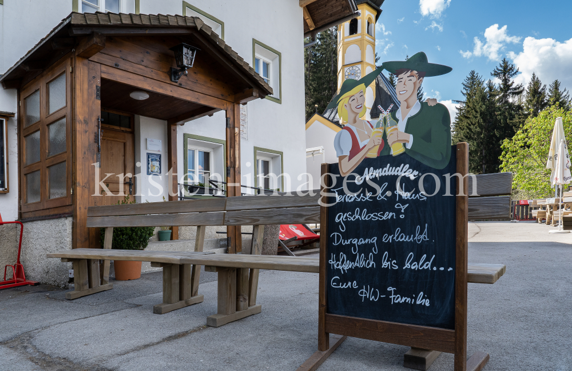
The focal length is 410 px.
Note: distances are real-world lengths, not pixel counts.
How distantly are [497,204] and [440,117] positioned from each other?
52 centimetres

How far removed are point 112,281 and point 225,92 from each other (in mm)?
3514

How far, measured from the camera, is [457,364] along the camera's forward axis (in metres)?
2.04

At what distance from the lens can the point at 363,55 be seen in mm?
25141

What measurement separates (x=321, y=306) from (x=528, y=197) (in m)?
37.1

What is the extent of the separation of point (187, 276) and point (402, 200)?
2333 mm

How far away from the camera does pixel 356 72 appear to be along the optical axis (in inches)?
985

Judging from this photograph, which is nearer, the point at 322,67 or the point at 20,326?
the point at 20,326

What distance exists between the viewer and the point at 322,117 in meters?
22.8

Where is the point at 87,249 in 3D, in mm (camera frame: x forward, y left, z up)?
(4488, 2192, -712)

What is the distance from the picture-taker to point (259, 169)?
34.1 feet

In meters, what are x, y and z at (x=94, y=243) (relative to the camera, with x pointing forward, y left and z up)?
(5.03, 2.37, -0.71)

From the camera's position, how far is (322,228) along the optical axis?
2.51m

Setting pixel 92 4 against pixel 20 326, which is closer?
pixel 20 326

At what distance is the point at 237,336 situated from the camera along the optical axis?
9.37 feet

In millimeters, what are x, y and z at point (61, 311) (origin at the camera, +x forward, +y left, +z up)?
(3830, 2119, -1185)

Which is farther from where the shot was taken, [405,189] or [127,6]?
[127,6]

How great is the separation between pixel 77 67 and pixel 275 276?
366cm

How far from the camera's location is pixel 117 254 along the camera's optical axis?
3.86 meters

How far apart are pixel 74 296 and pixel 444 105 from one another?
4.14 m

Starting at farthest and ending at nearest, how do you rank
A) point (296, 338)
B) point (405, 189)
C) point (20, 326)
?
point (20, 326) > point (296, 338) > point (405, 189)

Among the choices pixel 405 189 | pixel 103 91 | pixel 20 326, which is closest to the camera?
pixel 405 189

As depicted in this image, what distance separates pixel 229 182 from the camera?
7.07m
